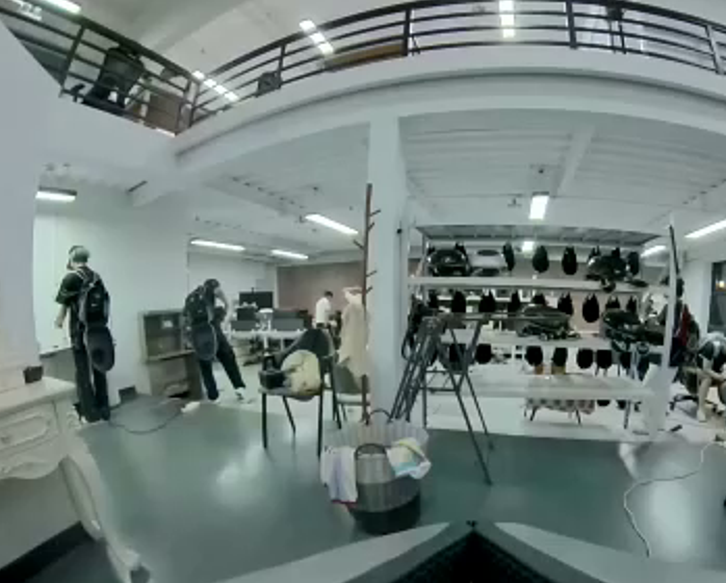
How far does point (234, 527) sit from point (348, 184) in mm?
4150

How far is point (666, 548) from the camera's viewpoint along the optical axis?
22.98 inches

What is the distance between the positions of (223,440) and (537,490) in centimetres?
229.8

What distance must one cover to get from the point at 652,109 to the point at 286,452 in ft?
11.694

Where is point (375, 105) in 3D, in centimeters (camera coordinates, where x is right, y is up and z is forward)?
(3.3, 147.5, 247.1)

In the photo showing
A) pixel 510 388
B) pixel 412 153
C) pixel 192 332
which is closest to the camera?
pixel 510 388

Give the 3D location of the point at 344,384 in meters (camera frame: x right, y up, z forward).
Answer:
(-0.177, -0.766, 2.631)

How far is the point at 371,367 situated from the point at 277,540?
4.630 feet

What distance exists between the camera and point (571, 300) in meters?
2.356

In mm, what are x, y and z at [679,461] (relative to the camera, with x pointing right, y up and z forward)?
(1983, -1025, 1143)

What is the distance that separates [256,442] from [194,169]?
280.4cm

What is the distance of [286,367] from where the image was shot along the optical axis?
2.115 m

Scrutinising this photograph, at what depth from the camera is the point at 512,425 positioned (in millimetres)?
2400

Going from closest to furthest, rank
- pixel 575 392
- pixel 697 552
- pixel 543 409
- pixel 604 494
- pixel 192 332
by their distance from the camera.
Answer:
pixel 697 552 < pixel 604 494 < pixel 575 392 < pixel 543 409 < pixel 192 332

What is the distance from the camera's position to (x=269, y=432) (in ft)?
8.106

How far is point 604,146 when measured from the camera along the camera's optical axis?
2.548 m

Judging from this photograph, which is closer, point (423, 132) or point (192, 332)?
point (423, 132)

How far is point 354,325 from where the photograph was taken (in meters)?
2.032

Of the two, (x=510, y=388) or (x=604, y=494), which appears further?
(x=510, y=388)

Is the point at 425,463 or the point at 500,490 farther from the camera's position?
the point at 500,490

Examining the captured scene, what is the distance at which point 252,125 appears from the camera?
9.920ft

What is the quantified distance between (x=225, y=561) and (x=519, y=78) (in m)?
3.273

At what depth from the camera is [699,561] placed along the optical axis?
446 mm
